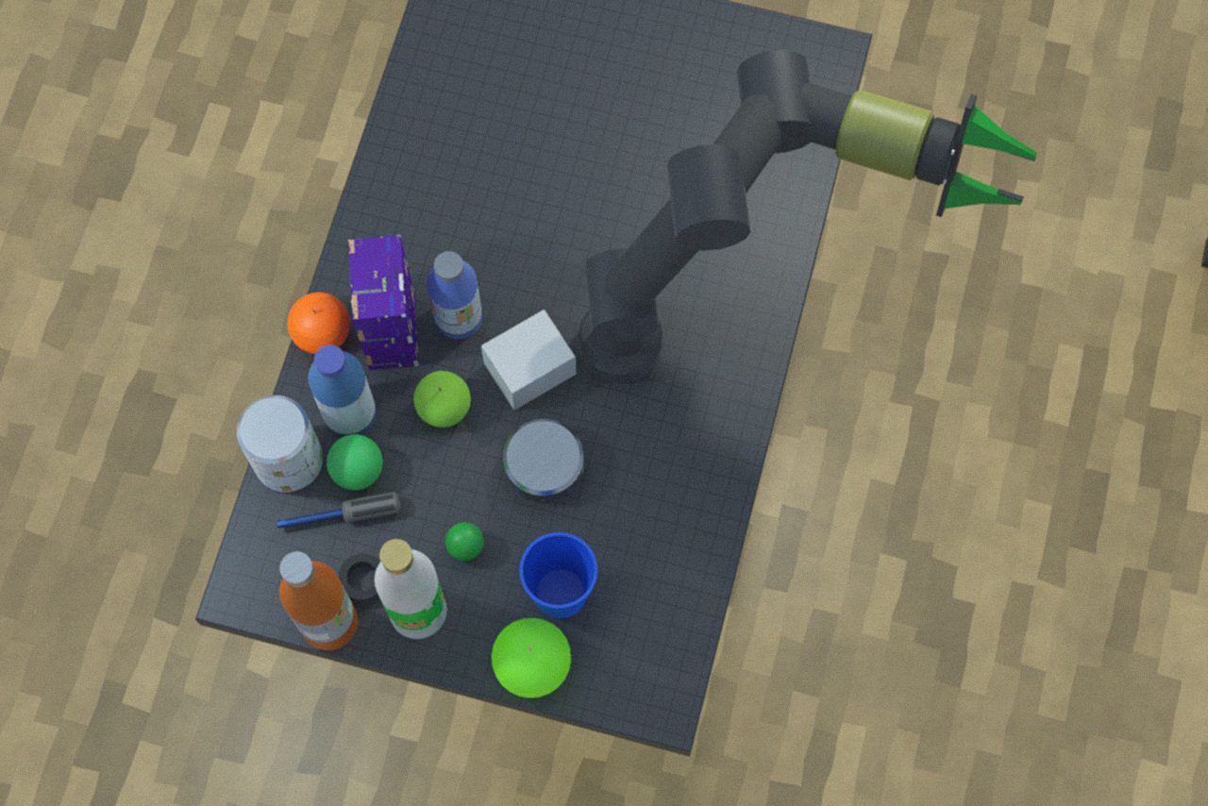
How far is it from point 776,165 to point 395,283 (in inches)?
18.99

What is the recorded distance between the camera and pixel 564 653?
6.413 feet

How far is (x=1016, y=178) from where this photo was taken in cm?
307.6

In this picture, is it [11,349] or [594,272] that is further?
[11,349]

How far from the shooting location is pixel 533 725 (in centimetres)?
279.2

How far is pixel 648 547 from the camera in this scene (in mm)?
2049

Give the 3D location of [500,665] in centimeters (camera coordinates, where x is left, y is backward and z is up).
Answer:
(10.4, -194.7, -26.4)

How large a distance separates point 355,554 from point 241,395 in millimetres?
969

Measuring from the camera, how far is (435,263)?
1998 mm

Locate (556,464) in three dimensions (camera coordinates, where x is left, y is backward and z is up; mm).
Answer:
(50, -2043, -65)

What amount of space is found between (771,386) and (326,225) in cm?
115.5

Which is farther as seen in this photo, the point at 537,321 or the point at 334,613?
the point at 537,321

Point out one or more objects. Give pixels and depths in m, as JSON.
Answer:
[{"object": "bottle", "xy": [316, 602], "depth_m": 1.862}]

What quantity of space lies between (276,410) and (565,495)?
319 mm

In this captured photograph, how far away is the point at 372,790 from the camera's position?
108.70 inches

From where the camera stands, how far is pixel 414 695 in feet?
9.205

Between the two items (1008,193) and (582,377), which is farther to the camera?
(582,377)

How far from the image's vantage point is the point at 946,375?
296.7 cm
